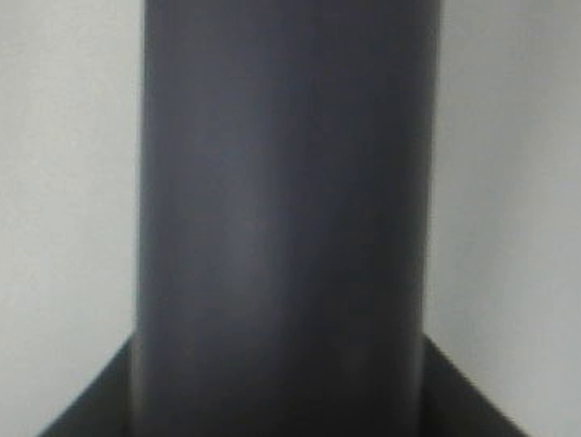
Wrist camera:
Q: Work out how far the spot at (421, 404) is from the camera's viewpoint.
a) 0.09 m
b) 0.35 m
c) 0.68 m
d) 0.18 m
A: a
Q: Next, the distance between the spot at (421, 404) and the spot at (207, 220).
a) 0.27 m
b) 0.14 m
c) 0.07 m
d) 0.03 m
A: d
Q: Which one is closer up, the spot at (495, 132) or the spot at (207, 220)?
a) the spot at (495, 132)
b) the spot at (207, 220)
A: b
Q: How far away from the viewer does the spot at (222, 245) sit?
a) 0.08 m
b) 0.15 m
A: a
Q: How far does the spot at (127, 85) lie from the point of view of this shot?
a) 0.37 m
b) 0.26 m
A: b
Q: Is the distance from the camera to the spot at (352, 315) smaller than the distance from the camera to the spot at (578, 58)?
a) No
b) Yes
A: b
